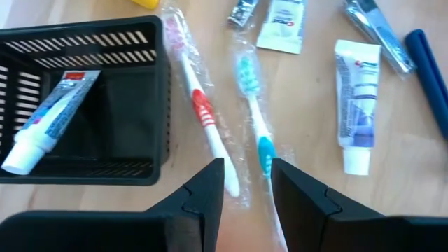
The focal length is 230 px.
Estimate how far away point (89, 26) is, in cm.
15.9
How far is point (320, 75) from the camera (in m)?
0.186
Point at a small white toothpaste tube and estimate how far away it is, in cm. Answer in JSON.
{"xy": [36, 138], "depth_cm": 16.0}
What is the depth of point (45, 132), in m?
0.163
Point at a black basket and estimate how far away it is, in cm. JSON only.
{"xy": [110, 151], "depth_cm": 20.4}
